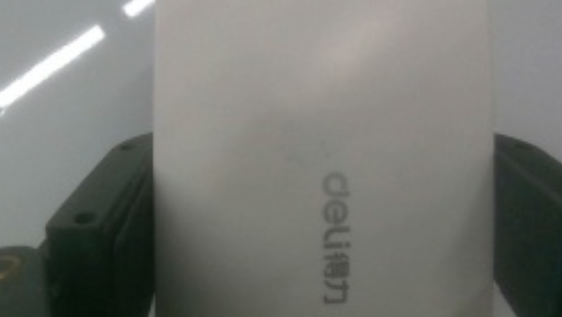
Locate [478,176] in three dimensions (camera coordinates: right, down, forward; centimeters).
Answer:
(3.5, 0.3, 8.9)

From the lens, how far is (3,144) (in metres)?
0.134

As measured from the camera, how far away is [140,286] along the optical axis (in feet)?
0.263

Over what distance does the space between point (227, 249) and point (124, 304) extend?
1.9 cm

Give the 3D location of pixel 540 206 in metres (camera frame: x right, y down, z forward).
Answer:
(0.039, 0.007, 0.076)

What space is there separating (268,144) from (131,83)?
0.074 metres

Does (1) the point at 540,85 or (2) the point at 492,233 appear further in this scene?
(1) the point at 540,85

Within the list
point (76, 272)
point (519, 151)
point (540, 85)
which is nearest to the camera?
point (76, 272)

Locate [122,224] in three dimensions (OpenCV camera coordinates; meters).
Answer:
(-0.023, 0.010, 0.072)

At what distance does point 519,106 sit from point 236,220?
136mm

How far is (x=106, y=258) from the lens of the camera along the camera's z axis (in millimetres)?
68

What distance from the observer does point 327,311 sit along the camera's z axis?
3.41 inches

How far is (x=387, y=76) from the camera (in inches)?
3.41

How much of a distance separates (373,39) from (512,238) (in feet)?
0.134

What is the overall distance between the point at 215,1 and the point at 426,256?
5.8cm

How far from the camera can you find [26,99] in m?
0.136

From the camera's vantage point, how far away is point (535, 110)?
7.14 inches

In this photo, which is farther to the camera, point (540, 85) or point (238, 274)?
point (540, 85)

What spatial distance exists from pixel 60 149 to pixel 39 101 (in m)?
0.015

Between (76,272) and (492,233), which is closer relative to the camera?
(76,272)

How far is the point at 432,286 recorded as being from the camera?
8.8 cm

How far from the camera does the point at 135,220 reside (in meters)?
0.076

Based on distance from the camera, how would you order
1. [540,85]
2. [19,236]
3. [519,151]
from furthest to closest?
[540,85] > [19,236] > [519,151]
